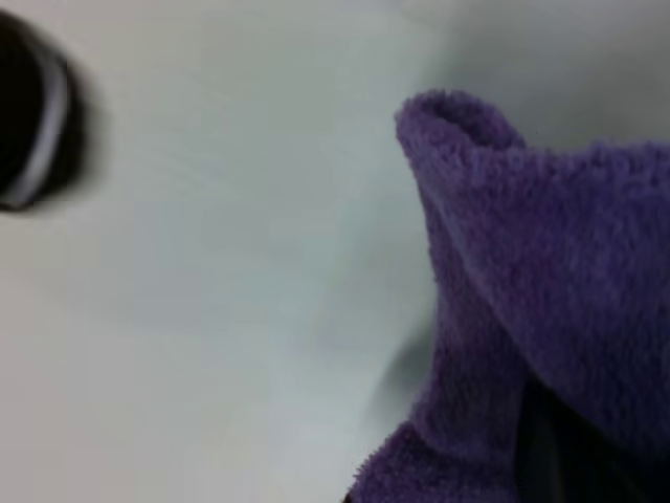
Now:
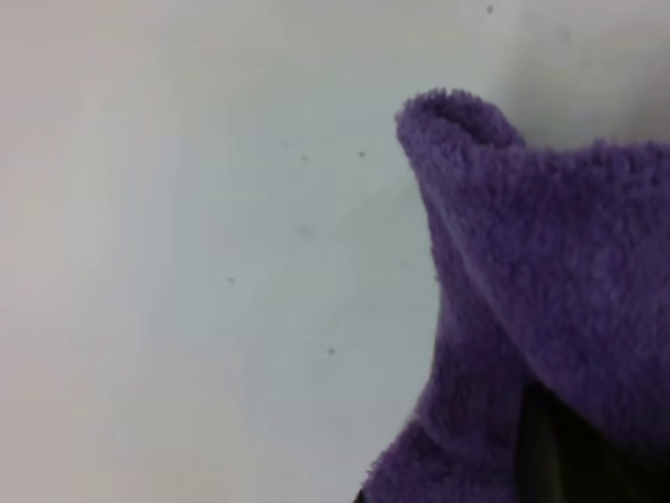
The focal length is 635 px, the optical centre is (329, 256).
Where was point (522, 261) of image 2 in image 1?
moved
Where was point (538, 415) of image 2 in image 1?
on the gripper
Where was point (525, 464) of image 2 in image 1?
on the gripper
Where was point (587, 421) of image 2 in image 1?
on the gripper
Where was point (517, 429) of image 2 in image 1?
on the gripper
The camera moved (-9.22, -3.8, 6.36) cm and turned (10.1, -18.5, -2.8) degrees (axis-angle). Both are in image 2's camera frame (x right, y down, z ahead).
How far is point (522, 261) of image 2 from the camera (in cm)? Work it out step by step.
In image 1: it moved, so can't triangulate
Depth ≈ 11.0 cm
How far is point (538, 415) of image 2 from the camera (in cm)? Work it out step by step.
In image 1: it moves with the camera, so can't triangulate
Depth ≈ 11.2 cm
